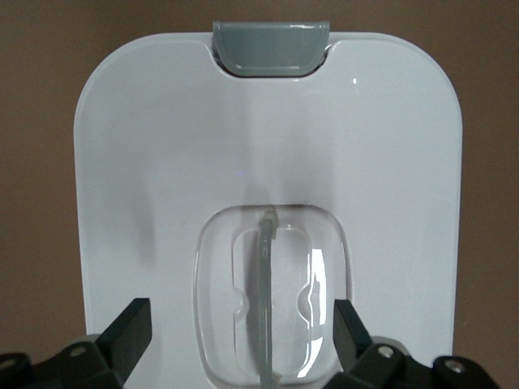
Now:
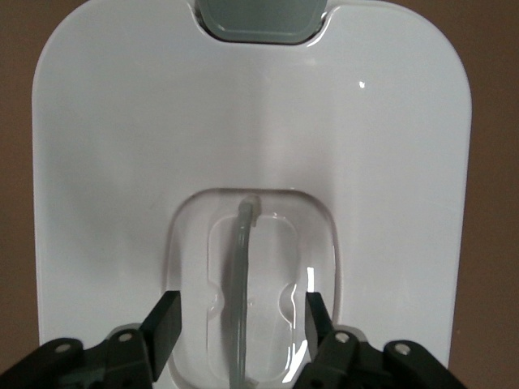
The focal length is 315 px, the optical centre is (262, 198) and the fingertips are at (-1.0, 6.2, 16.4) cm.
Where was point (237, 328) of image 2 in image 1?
[264, 329]
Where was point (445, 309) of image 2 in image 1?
[447, 304]
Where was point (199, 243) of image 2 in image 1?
[224, 254]
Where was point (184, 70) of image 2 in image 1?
[205, 105]
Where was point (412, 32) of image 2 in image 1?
[405, 59]
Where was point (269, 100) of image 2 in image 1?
[280, 127]
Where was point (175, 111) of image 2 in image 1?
[198, 141]
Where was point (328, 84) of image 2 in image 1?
[331, 110]
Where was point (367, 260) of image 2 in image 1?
[375, 262]
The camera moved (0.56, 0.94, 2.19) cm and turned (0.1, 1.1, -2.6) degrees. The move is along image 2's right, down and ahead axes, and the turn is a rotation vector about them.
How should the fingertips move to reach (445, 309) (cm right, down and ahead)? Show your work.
Match in image 1: (447, 304)
Lens distortion: small
With the camera's turn undone = (447, 304) rotated by (-0.1, -1.1, 2.6) degrees = (434, 312)
Shift in x = 434 - 445 = -11 px
Pixels from centre = 434 - 262 = 172 px
Depth = (focal length · move right - pixels from centre · move ahead) / shift = (315 · 0.56 - 172 · 2.19) / (-11) = (176.4 - 376.68) / (-11) = -200.28 / (-11) = 18.2 cm
Right of the camera ≈ 10.7 cm
Down from the camera ≈ 6.6 cm
Offset = (right, down, depth) - fingertips = (10.7, 6.6, 18.2) - (-1.0, 6.2, 16.4) = (11.7, 0.4, 1.8) cm
Between the fingers? no
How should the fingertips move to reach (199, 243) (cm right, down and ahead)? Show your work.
Match in image 1: (224, 254)
Lens distortion: small
With the camera's turn undone = (224, 254) rotated by (-0.1, -1.1, 2.6) degrees = (215, 253)
Shift in x = 215 - 199 = 16 px
Pixels from centre = 215 - 262 = -47 px
Depth = (focal length · move right - pixels from centre · move ahead) / shift = (315 · 0.56 - (-47) · 2.19) / 16 = (176.4 - (-102.93)) / 16 = 279.33 / 16 = 17.5 cm
Right of the camera = (x - centre x) · depth / focal length = (199 - 262) · 17.5 / 315 = -3.5 cm
Down from the camera = (y - centre y) · depth / focal length = (243 - 198) · 17.5 / 315 = 2.5 cm
Offset = (right, down, depth) - fingertips = (-3.5, 2.5, 17.5) - (-1.0, 6.2, 16.4) = (-2.5, -3.7, 1.1) cm
Between the fingers? no
